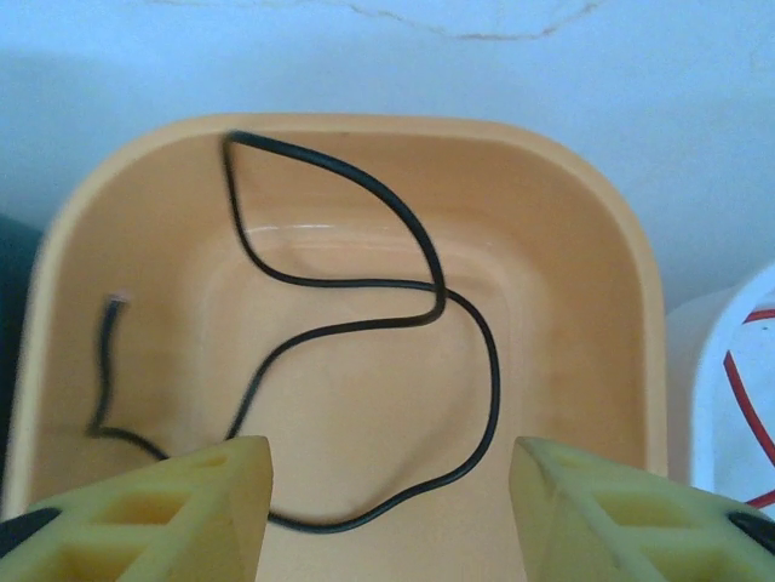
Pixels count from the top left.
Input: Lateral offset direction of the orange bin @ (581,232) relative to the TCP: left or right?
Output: Looks like right.
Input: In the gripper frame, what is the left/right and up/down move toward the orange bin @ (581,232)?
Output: Go 53mm to the right and 28mm up.
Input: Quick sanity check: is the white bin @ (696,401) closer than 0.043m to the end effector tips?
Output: Nope.
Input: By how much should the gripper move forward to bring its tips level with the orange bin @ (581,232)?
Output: I'd say 57mm.
